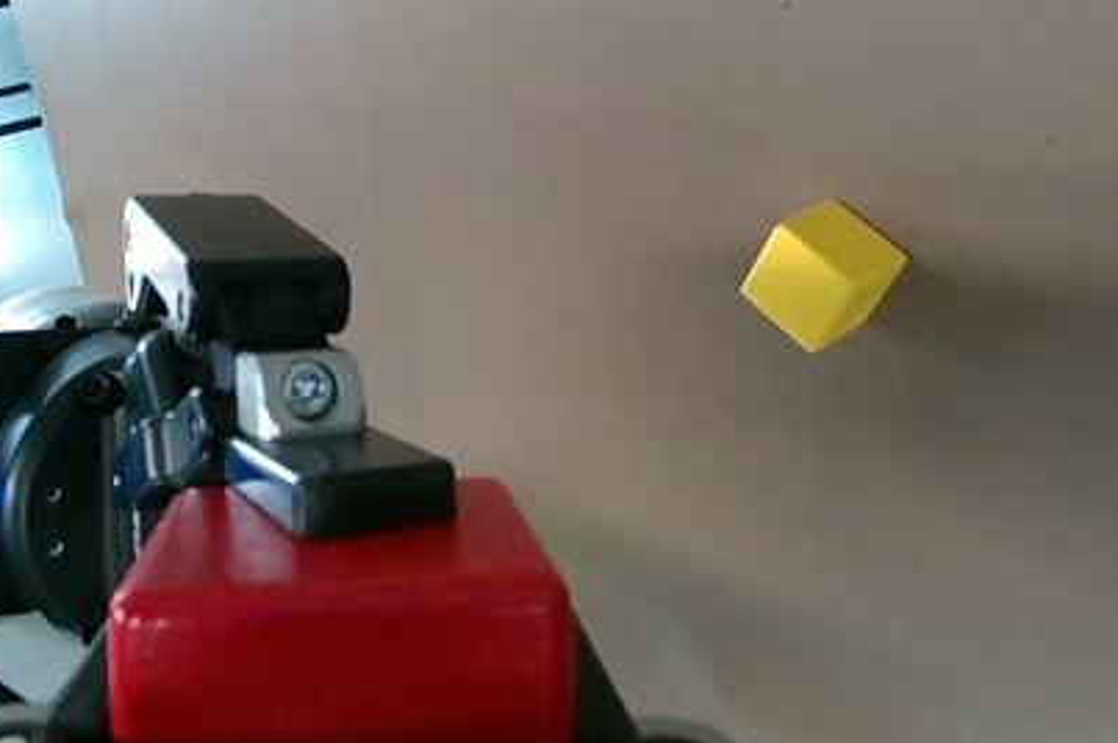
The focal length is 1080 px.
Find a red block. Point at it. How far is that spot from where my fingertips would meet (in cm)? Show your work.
Where the fingertips would meet: pixel (360, 658), depth ≈ 16.4 cm
Red block: pixel (342, 713), depth ≈ 11.6 cm
Forward = object depth − fingertip depth = 11.6 − 16.4 = -4.8 cm
Right of the fingertips ≈ 0.1 cm
Down from the fingertips ≈ -1.1 cm
Total distance = √(forward² + right² + down²) = √((-4.8)² + 0.1² + (-1.1)²) = 4.9 cm
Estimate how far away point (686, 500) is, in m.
0.702
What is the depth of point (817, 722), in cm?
67.2
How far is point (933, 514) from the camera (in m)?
0.559
